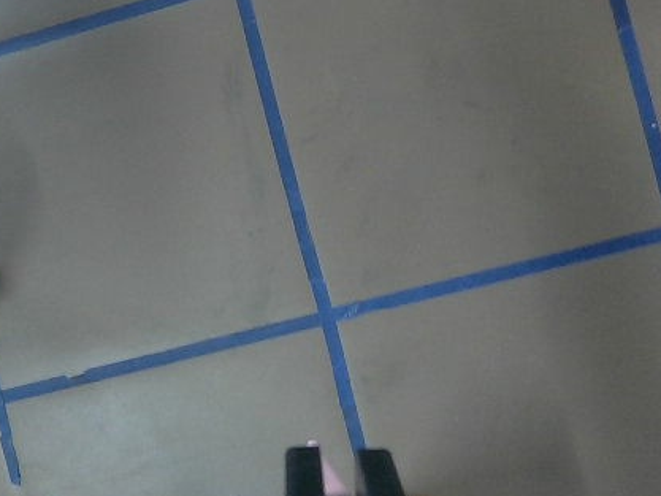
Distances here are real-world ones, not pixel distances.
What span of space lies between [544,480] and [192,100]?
0.351 metres

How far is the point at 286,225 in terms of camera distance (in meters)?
0.504

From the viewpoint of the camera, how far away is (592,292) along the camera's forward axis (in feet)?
1.645

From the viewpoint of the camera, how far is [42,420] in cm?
51.7

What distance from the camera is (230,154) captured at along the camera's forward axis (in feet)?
1.646

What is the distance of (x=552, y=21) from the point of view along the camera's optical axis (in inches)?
19.33

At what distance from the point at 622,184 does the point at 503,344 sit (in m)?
0.131

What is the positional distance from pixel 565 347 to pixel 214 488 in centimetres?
25.8

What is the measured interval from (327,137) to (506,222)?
13.3 cm

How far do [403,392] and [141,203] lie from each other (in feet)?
0.727

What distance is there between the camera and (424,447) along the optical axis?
510 millimetres

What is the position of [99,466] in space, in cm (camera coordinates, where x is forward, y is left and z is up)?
(51.8, 16.4, -15.5)

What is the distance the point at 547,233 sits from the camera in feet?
1.639

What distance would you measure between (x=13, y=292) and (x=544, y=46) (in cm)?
40.1

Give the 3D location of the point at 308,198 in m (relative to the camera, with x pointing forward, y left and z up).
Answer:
(0.502, 0.015, 0.034)

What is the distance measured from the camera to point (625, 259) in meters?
0.499

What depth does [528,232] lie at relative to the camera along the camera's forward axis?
50.0 centimetres

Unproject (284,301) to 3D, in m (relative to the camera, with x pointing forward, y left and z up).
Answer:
(0.507, 0.032, -0.037)
